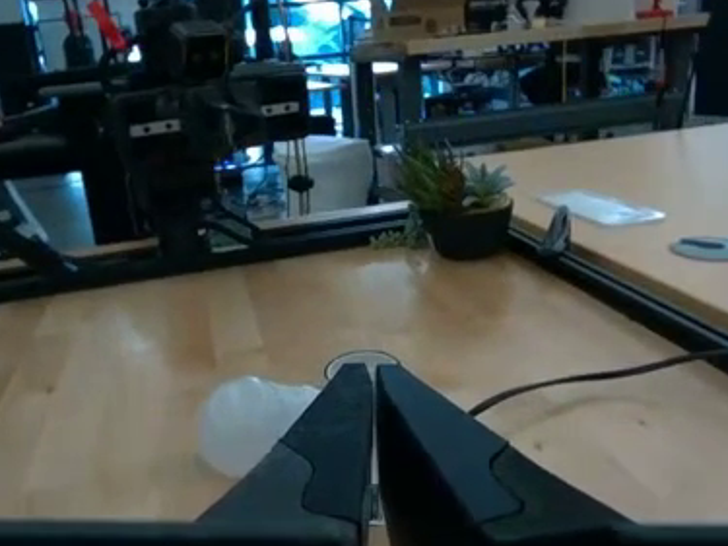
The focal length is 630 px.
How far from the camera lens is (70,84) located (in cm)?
103.3

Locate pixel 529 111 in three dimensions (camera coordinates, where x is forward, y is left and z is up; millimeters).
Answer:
(2514, -635, 627)

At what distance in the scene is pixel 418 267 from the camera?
0.702 meters

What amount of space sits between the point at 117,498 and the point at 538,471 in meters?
0.353

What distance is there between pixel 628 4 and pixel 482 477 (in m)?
2.706

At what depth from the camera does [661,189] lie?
3.039ft

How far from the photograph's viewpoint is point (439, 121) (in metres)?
2.372

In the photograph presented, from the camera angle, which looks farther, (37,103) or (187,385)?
(37,103)

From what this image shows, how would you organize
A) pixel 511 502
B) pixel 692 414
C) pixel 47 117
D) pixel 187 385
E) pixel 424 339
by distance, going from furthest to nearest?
pixel 47 117
pixel 424 339
pixel 187 385
pixel 692 414
pixel 511 502

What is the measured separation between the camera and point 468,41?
224.4 cm

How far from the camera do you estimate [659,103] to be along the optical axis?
8.306ft

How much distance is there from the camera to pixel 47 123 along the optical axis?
106.0 centimetres

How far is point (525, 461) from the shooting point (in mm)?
73

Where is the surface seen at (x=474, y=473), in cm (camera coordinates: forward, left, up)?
(6.9, -1.2, -2.2)

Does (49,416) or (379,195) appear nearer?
(49,416)

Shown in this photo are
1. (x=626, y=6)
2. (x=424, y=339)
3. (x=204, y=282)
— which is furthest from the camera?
(x=626, y=6)

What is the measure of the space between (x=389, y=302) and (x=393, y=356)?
11.1cm

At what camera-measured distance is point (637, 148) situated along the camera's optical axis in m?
1.232

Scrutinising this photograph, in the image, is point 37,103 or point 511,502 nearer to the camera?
point 511,502

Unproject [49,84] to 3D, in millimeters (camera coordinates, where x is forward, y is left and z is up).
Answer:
(1060, 554, 332)

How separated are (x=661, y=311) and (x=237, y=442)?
0.345m

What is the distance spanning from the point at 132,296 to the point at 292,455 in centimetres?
65.5

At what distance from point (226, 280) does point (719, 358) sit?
476 mm
